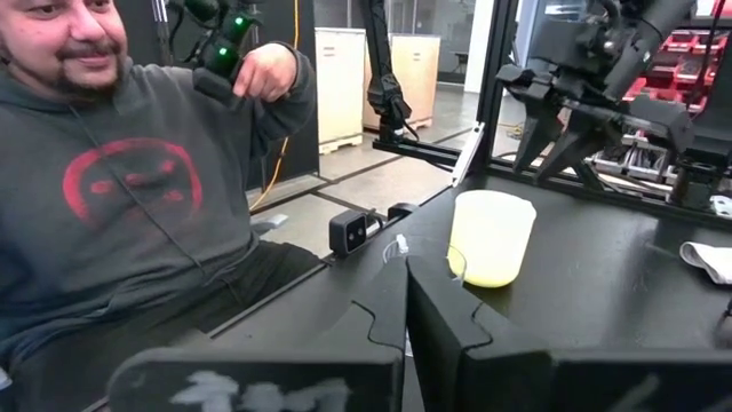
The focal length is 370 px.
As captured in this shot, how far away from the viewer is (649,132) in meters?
0.299

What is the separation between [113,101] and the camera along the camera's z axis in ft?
1.789

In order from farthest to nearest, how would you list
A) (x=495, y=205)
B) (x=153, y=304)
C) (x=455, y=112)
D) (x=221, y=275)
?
1. (x=455, y=112)
2. (x=221, y=275)
3. (x=153, y=304)
4. (x=495, y=205)

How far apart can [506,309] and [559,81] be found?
0.759 feet

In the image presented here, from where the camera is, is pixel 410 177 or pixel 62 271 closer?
pixel 62 271

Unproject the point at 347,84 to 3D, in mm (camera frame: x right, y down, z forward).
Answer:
(-172, -1175, 3490)

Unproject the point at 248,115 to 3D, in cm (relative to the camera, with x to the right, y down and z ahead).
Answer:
(-22.7, -18.2, 71.7)

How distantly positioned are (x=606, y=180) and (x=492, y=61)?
1.068 feet

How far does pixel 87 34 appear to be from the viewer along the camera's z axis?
0.455 meters

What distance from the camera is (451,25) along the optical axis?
16.447 feet

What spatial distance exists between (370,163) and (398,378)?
3.454m

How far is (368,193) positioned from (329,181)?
1.272ft

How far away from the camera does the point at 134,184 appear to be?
0.579 metres

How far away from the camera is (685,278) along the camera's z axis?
0.452 metres

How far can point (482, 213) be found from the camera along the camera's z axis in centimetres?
38.6

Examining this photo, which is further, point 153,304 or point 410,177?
point 410,177

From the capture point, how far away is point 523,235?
0.394 meters

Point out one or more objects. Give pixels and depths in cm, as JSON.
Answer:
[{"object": "person", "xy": [126, 196], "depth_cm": 57.4}]
